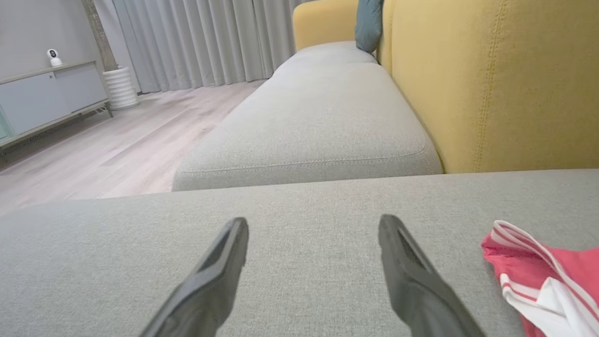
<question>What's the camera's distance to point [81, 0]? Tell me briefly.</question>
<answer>Point [81, 0] appears at a camera distance of 310 cm.</answer>
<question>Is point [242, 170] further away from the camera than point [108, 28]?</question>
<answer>no</answer>
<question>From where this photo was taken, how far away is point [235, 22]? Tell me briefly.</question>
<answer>The camera is separated from point [235, 22] by 367 cm.</answer>
